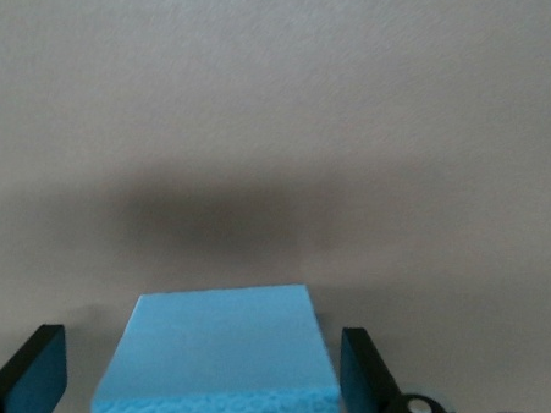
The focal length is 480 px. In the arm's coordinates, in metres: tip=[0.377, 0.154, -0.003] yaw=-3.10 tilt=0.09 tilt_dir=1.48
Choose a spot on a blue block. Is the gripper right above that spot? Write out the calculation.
Blue block: at (220, 368)
Where the gripper would land: (205, 337)
Error right in the picture ≈ 0.007 m
Error up in the picture ≈ 0.014 m, after correcting for the viewing angle (in raw pixels, the point is below the landing spot)
Picture right, in the arm's axes = (cos(yaw), sin(yaw)) = (cos(-3.10), sin(-3.10)) = (-0.999, -0.042)
Picture up, in the arm's axes = (-sin(yaw), cos(yaw)) = (0.042, -0.999)
Move = error right · picture right + error up · picture up = 0.007 · (-0.999, -0.042) + 0.014 · (0.042, -0.999) = (-0.006, -0.014) m
Target = tip + move = (0.377, 0.154) + (-0.006, -0.014) = (0.371, 0.140) m
Distance to move = √((-0.006)² + (-0.014)²) = 0.015 m
Lined up (within 0.02 m)? 0.015 < 0.02, so yes
